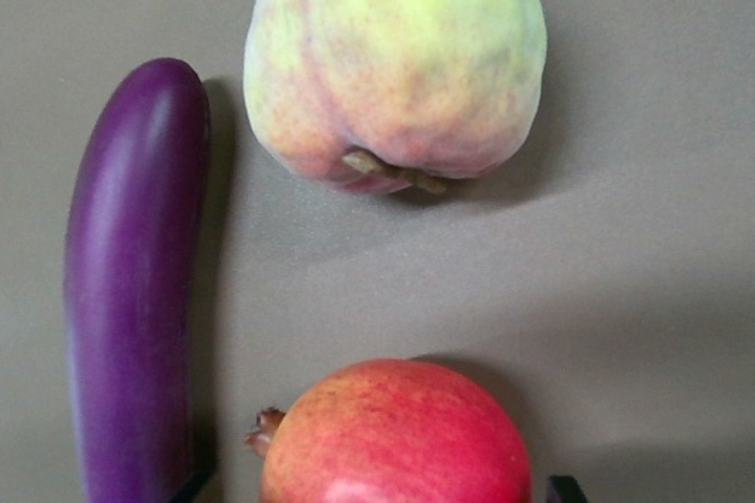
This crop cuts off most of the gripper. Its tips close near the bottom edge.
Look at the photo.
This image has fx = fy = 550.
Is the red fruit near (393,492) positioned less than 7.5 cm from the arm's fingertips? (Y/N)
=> Y.
